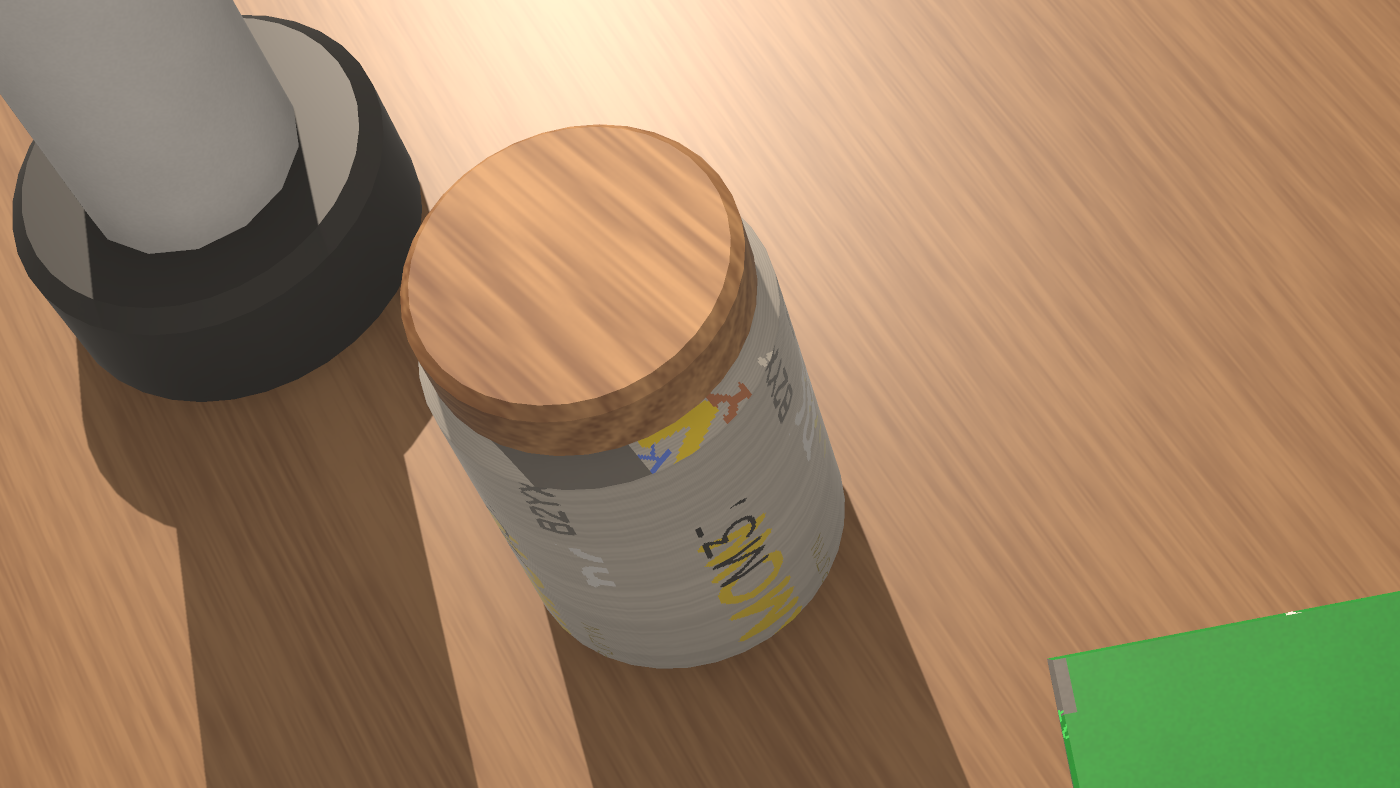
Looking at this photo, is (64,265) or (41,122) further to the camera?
(64,265)

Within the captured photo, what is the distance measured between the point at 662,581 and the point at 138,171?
0.447ft

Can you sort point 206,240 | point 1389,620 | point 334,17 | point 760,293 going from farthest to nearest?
point 334,17
point 206,240
point 760,293
point 1389,620

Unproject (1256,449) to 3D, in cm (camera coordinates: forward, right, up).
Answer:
(46.7, 10.6, -1.1)

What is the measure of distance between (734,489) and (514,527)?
4.1cm

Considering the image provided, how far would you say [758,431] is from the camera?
0.413 metres

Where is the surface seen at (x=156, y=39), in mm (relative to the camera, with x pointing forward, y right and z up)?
(456, -101, 66)

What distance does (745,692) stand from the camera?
463 millimetres

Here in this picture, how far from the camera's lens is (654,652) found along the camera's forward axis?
0.457 metres

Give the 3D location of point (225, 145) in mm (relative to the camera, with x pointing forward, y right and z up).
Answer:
(484, -94, 49)

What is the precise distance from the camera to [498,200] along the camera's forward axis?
0.411 metres

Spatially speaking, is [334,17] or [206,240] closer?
[206,240]

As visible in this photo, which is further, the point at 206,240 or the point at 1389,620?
the point at 206,240

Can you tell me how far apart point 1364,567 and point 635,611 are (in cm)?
13.5

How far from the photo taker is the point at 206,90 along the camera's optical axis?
0.473 meters

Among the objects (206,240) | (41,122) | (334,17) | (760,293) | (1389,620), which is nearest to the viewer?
(1389,620)

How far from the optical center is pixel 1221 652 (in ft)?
1.179

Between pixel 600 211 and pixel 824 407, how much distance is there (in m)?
0.101

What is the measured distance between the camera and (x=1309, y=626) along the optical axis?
0.359 metres

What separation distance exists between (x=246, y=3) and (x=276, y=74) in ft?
0.223

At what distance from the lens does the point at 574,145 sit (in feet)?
1.356

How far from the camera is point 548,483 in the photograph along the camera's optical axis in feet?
1.323

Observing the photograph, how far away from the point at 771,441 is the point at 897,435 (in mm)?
71
